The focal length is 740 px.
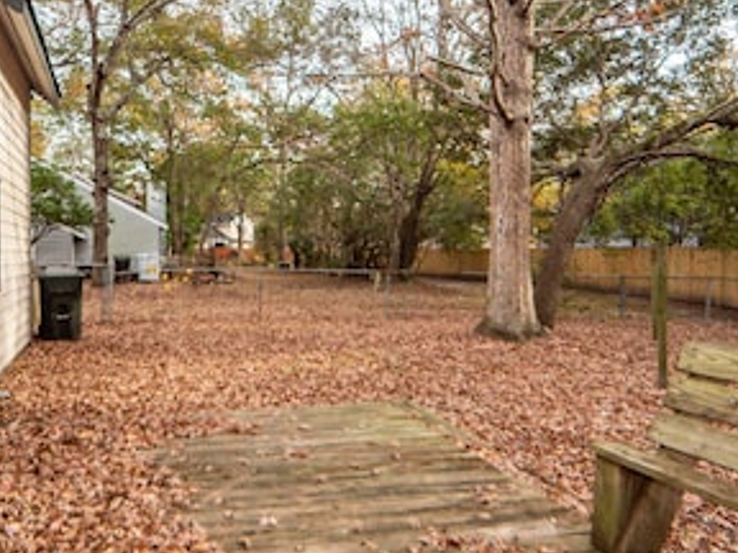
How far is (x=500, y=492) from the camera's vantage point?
14.2 feet

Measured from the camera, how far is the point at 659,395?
757 centimetres

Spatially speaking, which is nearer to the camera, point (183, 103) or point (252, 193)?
point (183, 103)

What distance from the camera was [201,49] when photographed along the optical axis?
1991 cm

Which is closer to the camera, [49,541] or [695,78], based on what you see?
[49,541]

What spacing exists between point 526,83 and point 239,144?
1848cm

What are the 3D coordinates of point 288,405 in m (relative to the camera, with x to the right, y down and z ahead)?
(-0.76, 1.19, 6.68)

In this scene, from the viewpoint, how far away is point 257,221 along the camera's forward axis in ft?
176

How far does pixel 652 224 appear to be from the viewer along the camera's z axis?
20.2 metres

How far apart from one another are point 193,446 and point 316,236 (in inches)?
1228

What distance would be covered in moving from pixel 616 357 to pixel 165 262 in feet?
84.6

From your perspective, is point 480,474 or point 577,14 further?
point 577,14

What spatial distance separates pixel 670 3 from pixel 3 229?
1063cm

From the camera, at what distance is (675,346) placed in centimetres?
1221

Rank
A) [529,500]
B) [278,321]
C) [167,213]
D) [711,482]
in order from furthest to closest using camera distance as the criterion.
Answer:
1. [167,213]
2. [278,321]
3. [529,500]
4. [711,482]

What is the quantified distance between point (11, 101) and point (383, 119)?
13921mm

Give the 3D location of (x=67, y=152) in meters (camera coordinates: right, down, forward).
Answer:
(-14.72, -5.98, 35.49)

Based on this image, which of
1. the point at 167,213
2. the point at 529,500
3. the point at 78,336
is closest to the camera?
the point at 529,500

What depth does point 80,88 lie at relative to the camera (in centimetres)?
2336

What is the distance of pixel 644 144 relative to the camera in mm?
13329

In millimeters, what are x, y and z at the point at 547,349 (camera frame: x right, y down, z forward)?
(2491, 1079, 10859)

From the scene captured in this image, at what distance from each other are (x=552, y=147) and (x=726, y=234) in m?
4.17

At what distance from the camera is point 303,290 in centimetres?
2437
